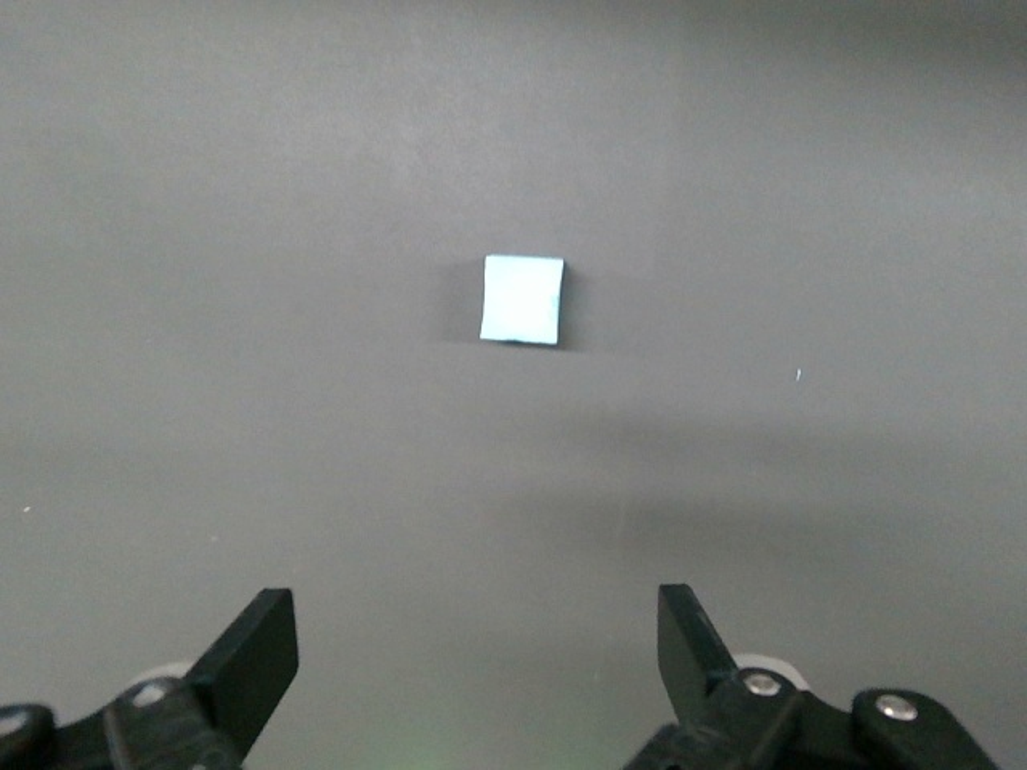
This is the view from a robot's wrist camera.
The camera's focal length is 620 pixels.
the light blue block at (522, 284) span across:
62 millimeters
